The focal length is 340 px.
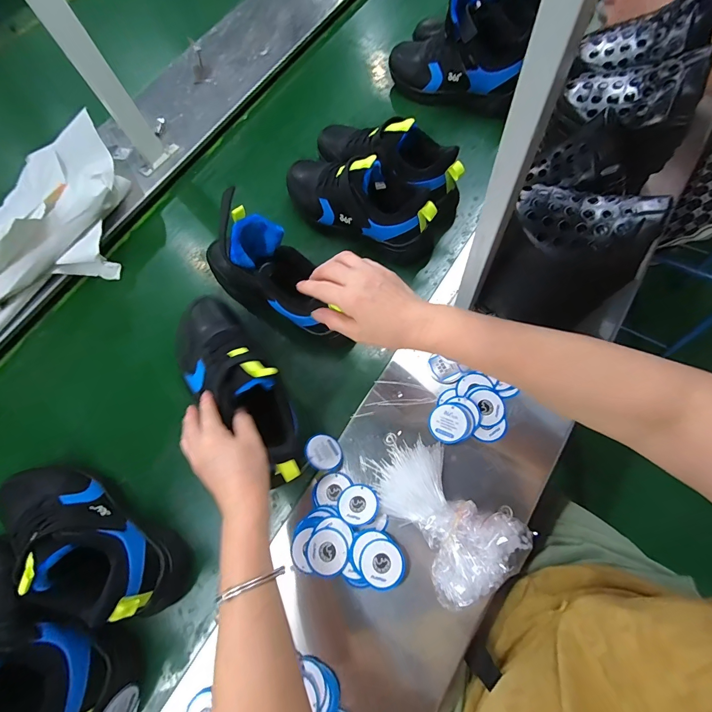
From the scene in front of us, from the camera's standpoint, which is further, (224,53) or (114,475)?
(224,53)

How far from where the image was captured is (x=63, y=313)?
607mm

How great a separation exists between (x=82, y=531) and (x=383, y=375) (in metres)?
0.399

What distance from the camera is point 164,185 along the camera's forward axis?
681 millimetres

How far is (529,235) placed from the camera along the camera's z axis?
380mm

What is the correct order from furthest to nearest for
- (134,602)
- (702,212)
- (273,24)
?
1. (273,24)
2. (702,212)
3. (134,602)

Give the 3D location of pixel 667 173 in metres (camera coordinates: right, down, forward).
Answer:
(0.551, -0.324, 0.611)

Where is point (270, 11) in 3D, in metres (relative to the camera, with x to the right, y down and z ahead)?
(-0.205, -0.828, 0.829)

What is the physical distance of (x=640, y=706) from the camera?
220 mm

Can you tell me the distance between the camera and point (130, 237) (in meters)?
0.659

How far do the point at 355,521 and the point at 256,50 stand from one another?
98.7 cm

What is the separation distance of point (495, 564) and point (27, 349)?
77.9 centimetres

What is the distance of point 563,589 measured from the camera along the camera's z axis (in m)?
0.393

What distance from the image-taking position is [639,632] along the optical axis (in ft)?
0.778

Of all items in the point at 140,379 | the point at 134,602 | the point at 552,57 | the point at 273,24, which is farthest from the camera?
the point at 273,24

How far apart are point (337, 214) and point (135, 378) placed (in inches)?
16.56

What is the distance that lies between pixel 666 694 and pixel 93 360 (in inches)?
28.98

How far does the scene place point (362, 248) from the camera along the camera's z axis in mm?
576

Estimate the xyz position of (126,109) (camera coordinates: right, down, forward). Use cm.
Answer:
(-39.5, -42.5, 59.3)

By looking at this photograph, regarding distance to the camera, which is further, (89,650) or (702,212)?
(702,212)

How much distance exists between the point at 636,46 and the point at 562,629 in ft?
2.024

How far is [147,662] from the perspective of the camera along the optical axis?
1.364 feet

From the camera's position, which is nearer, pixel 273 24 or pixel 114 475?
pixel 114 475
